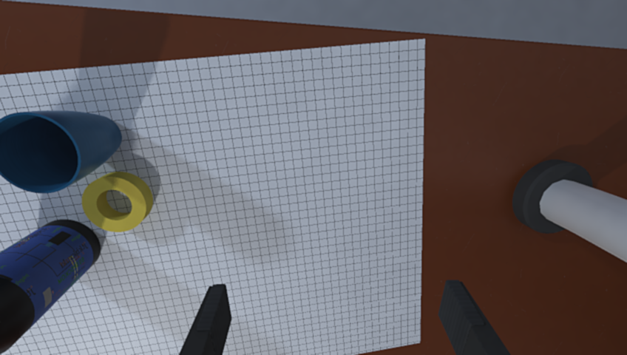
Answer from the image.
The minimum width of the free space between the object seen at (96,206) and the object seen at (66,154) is 1.4 cm.
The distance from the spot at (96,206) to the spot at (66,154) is 5.5 cm.
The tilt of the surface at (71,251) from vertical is 0°.
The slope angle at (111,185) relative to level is 0°.
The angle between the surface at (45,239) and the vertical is 0°.
